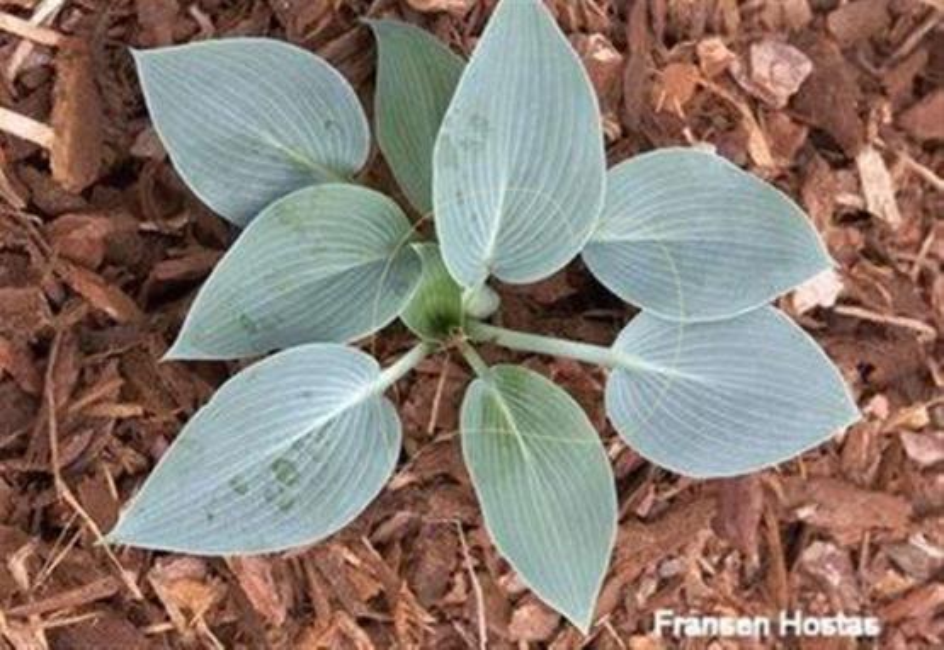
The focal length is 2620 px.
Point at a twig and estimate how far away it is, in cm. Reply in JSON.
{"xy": [56, 472], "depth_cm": 112.9}
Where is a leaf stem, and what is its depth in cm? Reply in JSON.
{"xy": [541, 344], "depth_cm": 114.6}
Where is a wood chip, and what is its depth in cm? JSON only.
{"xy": [77, 121], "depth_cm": 113.9}
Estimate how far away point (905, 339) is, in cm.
122.7
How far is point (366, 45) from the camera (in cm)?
116.9
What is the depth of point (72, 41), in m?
1.142
